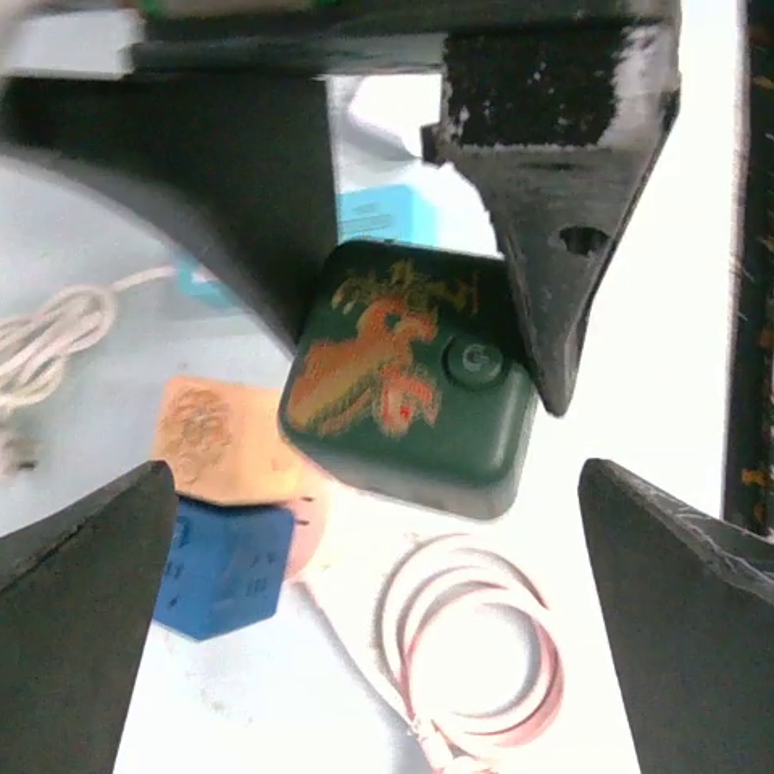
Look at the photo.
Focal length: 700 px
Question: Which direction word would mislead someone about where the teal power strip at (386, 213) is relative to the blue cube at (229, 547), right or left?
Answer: left

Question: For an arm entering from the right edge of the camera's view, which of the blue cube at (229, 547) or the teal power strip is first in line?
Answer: the teal power strip

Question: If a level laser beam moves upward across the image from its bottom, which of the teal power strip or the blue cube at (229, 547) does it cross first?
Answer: the blue cube

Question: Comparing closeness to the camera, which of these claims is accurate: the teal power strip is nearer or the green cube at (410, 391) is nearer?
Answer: the green cube is nearer

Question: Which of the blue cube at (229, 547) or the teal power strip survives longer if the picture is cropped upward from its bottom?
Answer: the teal power strip

